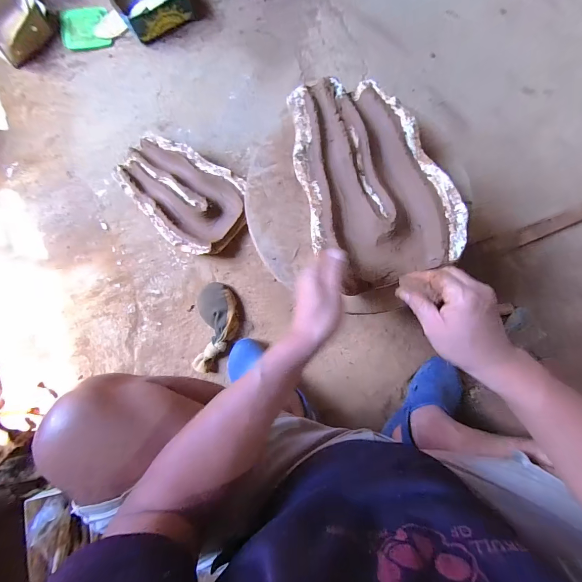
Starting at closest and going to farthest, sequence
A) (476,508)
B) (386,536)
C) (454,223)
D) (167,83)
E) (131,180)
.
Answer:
(386,536)
(476,508)
(454,223)
(131,180)
(167,83)

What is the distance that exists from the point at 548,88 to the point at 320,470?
118.6 centimetres

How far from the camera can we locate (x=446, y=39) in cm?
88.1

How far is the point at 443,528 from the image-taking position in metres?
0.245

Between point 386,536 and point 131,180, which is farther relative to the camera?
point 131,180

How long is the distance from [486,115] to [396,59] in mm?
313

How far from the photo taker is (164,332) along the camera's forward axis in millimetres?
779

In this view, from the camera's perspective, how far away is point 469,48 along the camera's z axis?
880 mm

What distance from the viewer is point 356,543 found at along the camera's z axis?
22.3 cm

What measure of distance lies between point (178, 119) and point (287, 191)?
1.777 feet

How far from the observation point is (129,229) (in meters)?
0.811

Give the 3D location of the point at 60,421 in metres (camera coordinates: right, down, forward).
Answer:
(-0.243, 0.138, 0.321)

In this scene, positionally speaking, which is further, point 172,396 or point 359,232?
point 359,232

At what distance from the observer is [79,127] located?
823 millimetres

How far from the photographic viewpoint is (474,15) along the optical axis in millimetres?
879

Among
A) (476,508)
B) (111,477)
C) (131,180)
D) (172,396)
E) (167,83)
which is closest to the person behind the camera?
(476,508)

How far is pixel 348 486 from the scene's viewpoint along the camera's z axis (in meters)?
0.300

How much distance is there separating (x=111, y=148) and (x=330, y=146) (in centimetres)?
65.8

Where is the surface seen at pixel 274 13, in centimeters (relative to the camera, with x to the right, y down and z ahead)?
(-4.7, -80.5, 87.9)

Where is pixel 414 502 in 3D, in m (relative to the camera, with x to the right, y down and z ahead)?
(0.116, 0.199, 0.280)

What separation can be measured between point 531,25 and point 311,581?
1.354 metres

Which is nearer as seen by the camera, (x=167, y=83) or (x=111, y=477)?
(x=111, y=477)

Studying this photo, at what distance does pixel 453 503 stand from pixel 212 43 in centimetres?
116.4
